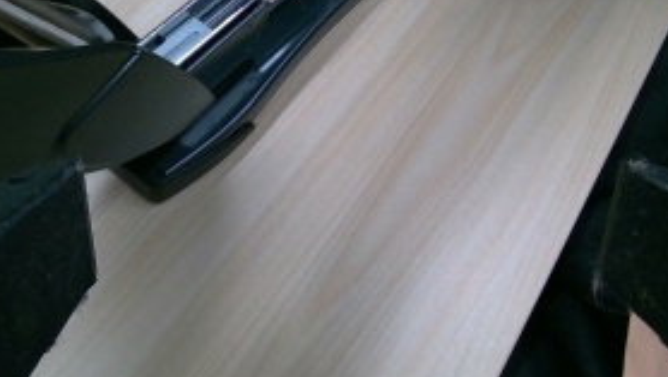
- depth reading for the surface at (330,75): 23.3 cm
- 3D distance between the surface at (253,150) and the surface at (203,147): 2.4 cm
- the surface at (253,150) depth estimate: 21.3 cm
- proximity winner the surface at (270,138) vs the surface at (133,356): The surface at (133,356)
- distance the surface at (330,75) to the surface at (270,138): 4.2 cm
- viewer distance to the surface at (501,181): 22.7 cm
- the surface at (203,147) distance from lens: 19.5 cm
